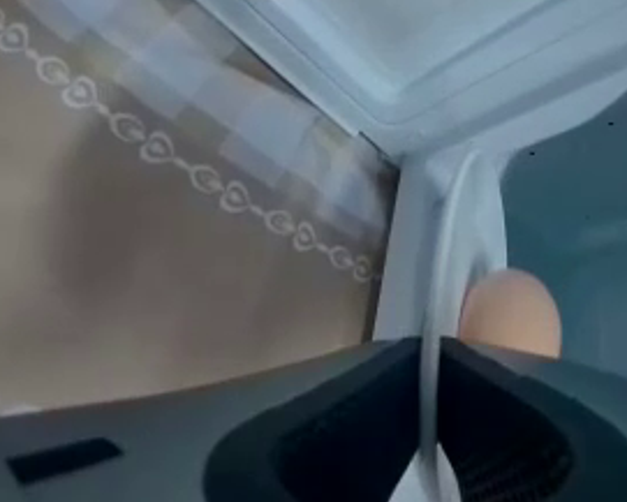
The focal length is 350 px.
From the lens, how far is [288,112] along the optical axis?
8.97 inches

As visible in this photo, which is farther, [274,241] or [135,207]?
[274,241]

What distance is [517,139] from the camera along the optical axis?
188 mm

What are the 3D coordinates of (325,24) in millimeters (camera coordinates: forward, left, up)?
(186, 0, 135)

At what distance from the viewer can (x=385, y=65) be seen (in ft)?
0.643

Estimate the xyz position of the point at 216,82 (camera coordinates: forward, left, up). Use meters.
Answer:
(0.204, 0.064, 0.099)

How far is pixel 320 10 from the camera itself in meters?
0.180

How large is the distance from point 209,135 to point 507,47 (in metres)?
0.175

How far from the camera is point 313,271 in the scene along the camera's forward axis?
22.7cm

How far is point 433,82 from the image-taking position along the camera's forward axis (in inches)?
7.24

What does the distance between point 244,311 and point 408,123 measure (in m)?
0.156

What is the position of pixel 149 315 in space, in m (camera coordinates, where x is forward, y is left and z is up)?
(0.177, 0.080, -0.032)

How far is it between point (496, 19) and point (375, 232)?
167 mm

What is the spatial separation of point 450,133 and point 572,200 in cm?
15.3

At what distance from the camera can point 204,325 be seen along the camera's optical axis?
0.621 ft

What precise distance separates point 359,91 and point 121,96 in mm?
142

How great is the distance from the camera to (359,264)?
24.6 cm

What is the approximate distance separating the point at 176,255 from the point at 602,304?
0.393 metres

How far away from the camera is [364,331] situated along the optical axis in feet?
0.783

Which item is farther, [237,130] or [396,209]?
[396,209]

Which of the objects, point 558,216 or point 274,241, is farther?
point 558,216
